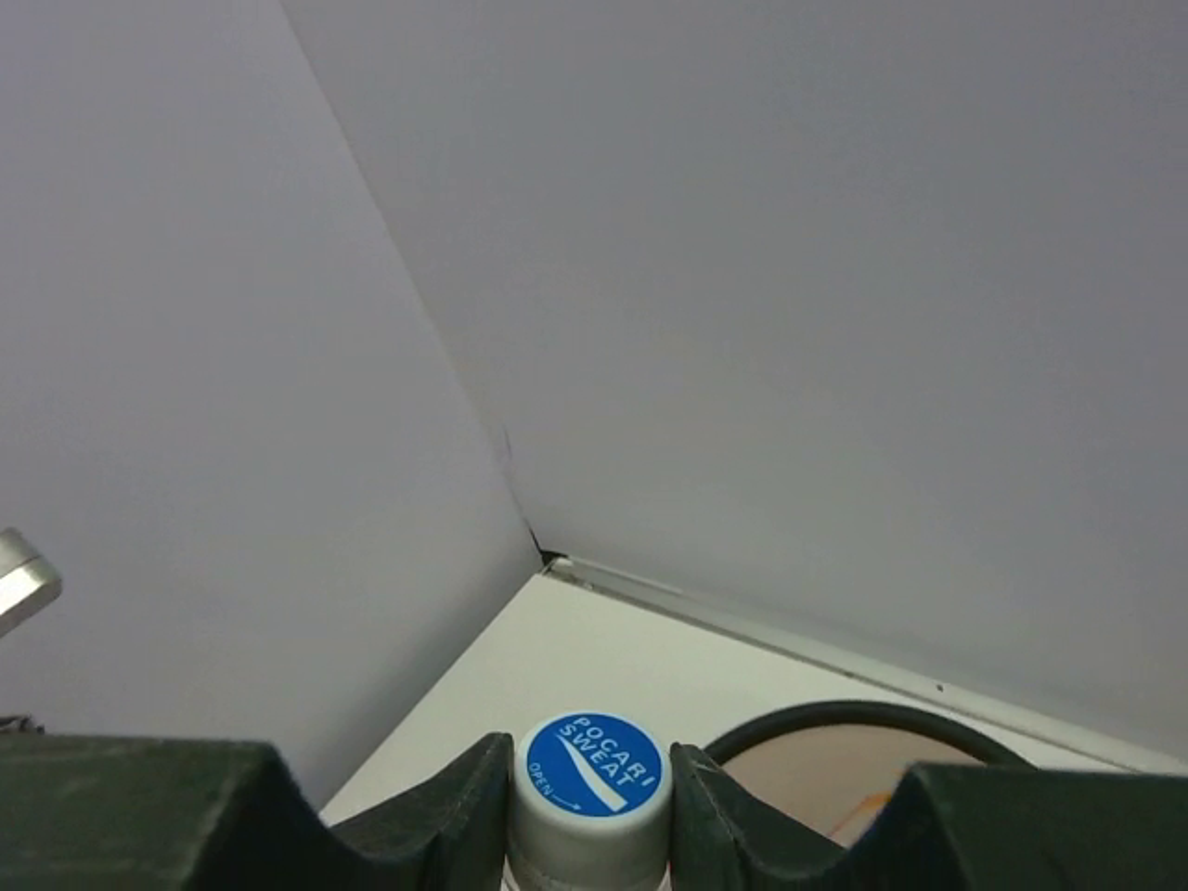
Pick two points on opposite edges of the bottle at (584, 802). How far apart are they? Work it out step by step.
Actual span ≈ 2.5 cm
Edges: (512, 798), (669, 807)
Span in the image = √((669 - 512)² + (807 - 798)²) = 157 px
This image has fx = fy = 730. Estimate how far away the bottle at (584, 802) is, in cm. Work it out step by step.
Distance from the camera = focal length · actual span / span in the image = 730 · 2.5 / 157 = 11.6 cm
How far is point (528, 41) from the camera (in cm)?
48.3
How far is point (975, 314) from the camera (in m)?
0.432
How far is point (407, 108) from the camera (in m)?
0.593
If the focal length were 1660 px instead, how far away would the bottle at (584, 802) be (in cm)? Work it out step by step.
Distance from the camera = focal length · actual span / span in the image = 1660 · 2.5 / 157 = 26.4 cm
